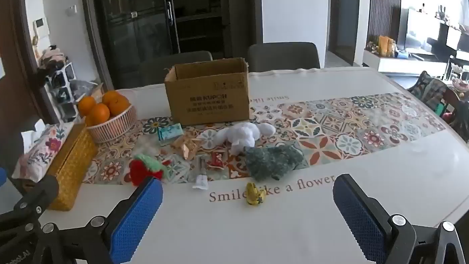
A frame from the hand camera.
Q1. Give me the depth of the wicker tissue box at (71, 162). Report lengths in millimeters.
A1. 389 millimeters.

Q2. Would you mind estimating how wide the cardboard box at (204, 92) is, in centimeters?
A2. 22.9 centimeters.

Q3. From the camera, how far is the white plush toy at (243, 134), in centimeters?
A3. 47.7 centimeters.

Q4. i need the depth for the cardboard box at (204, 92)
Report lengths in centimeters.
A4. 55.7 centimeters.

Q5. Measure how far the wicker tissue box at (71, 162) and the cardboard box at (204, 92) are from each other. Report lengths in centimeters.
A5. 42.5 centimeters.

